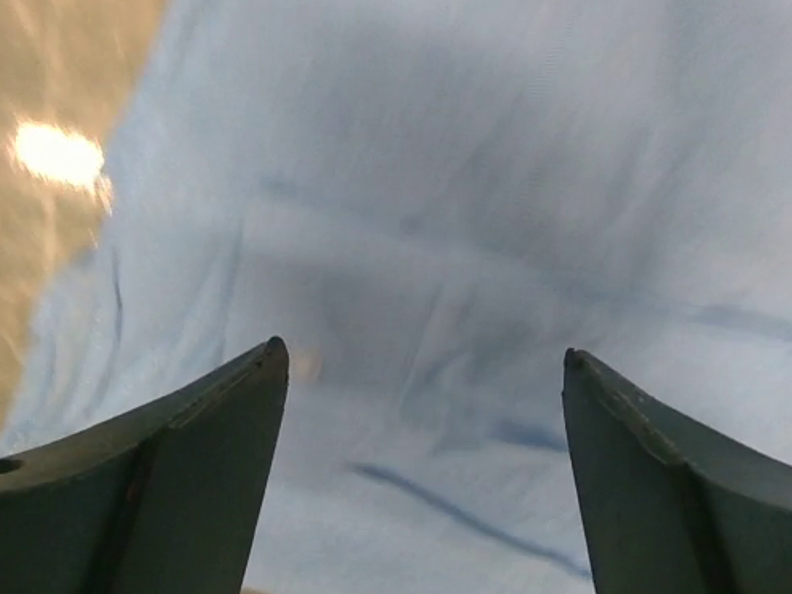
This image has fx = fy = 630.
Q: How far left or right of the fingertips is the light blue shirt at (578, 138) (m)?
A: Right 0.043 meters.
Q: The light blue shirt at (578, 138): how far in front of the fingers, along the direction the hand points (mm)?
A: 67 millimeters.
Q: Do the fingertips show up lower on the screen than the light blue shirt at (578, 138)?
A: Yes.
